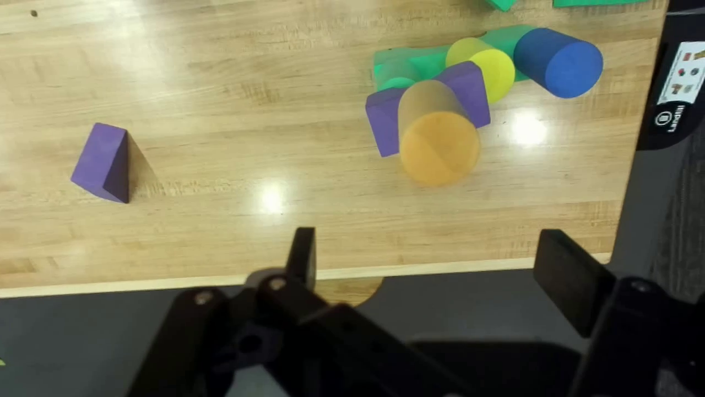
Would a left-to-right scan of this photo reach the purple block at pixel 99,175 before the cylinder at pixel 439,138?
yes
After turning the image 90 degrees counterclockwise, is the cylinder at pixel 439,138 below or above the purple block at pixel 99,175?
above
If the cylinder at pixel 439,138 were picked up and set down right beside the purple block at pixel 99,175, would it have moved mostly toward the camera or away from the camera?
away from the camera
